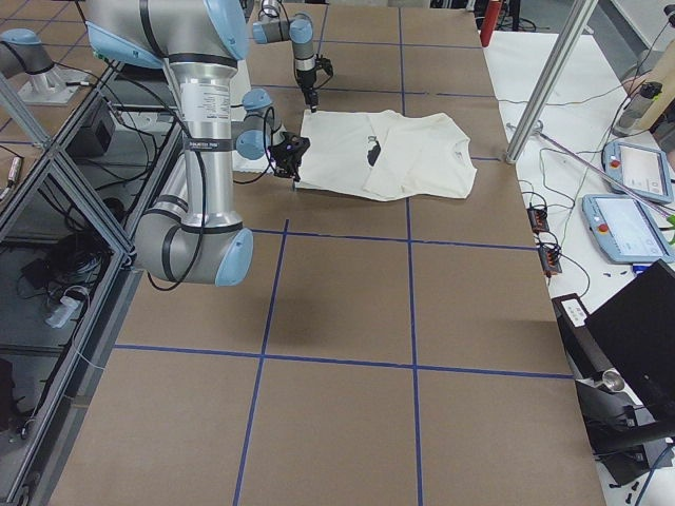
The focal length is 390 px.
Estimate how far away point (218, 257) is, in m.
0.729
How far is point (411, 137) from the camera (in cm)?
152.4
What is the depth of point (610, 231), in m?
1.343
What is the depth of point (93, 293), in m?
1.920
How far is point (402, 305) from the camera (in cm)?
110.9
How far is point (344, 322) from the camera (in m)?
1.080
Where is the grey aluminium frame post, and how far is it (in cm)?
(578, 21), 102.7 cm
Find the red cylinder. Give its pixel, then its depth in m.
(493, 16), 1.988 m
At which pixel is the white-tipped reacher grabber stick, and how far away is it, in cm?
(539, 128), 169.6 cm
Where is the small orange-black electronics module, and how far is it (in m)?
(538, 218), 1.382 m
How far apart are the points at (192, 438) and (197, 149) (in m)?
0.664
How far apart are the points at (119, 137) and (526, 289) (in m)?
2.631
